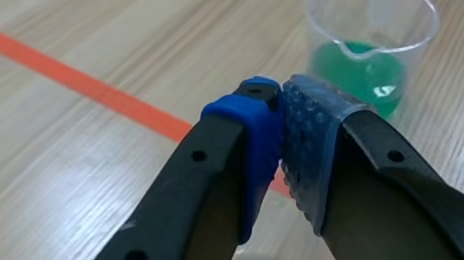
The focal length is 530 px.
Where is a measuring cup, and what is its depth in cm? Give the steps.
Position in the image: (374, 28)
Edge pixels: (307, 3), (418, 62)
Apparent span = √((418 − 307)² + (62 − 3)²) = 126 px
True span ≈ 9.3 cm
Depth = focal length × true span / apparent span = 530 × 9.3 / 126 = 39.1 cm
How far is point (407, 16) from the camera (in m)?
0.398
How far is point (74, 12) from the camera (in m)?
0.509
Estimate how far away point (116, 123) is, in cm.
40.8
